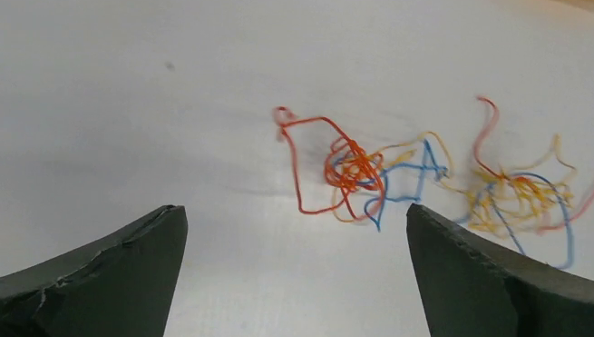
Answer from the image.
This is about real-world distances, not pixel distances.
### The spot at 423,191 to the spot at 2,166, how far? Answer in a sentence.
In the real scene, the spot at 423,191 and the spot at 2,166 are separated by 28.5 cm, point to point.

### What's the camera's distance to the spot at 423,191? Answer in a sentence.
The depth of the spot at 423,191 is 31.0 cm.

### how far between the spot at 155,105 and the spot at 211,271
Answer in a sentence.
The distance separating the spot at 155,105 and the spot at 211,271 is roughly 11.4 cm.

